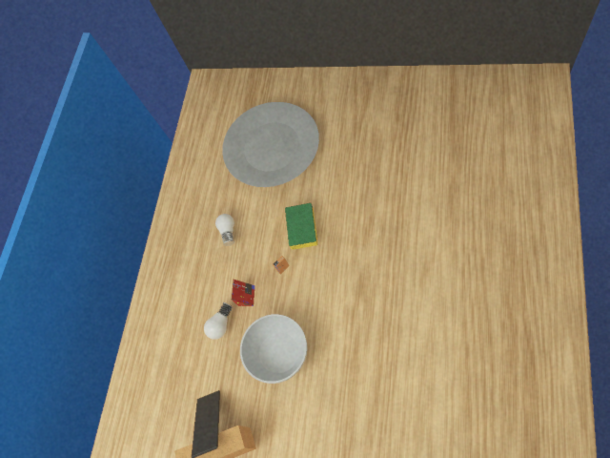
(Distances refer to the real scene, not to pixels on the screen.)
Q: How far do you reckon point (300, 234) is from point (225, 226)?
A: Approximately 0.172 metres.
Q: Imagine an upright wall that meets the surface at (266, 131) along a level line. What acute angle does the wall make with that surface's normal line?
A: Approximately 0 deg.
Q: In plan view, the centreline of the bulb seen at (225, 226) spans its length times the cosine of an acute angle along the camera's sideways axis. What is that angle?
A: Approximately 77 deg.
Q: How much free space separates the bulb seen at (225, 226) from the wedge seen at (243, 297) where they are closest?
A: Approximately 0.096 metres.
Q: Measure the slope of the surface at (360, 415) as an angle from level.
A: Approximately 0 deg.
